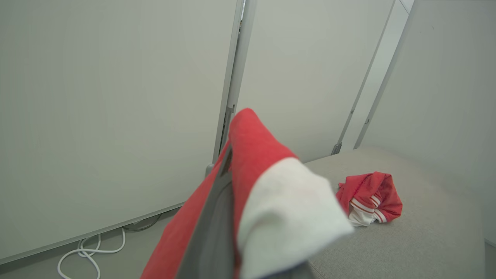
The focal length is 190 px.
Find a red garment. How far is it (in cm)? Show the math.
Location: (367, 196)
Endpoints: (364, 174), (372, 221)
Size in pixels = sqrt((372 - 364)^2 + (221 - 174)^2) = 48 px
Actual size ≈ 10.9 cm
Depth = focal length * actual size / size in pixels = 190 * 10.9 / 48 = 43.1 cm
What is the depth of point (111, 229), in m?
0.633
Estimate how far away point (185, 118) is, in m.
0.638
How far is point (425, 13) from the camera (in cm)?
98.8
